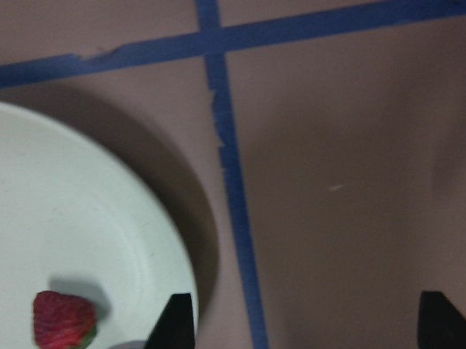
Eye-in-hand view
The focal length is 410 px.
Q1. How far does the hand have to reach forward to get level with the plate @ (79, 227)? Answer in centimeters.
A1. About 5.5 cm.

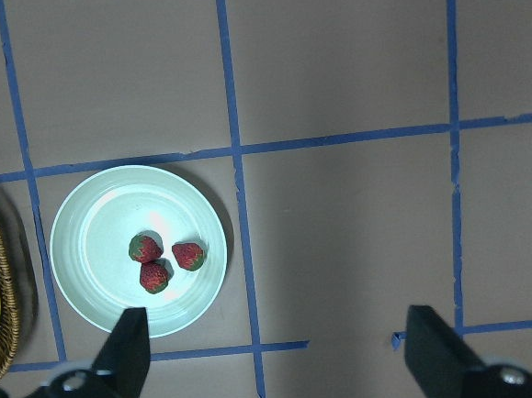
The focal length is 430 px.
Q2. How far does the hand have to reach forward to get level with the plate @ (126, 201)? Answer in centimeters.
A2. About 32.5 cm.

